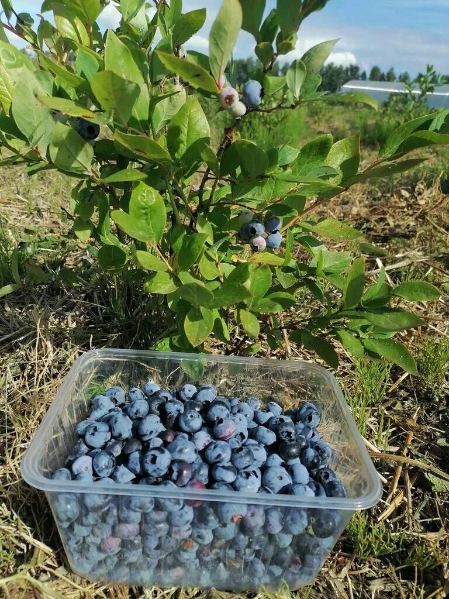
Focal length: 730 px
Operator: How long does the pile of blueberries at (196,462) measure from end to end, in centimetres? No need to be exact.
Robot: close to 16 centimetres
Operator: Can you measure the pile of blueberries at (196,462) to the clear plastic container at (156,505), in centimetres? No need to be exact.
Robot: It's about 4 centimetres.
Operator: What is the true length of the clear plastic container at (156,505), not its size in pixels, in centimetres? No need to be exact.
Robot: 19 centimetres.
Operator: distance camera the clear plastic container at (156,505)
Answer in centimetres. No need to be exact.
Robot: Close to 38 centimetres.
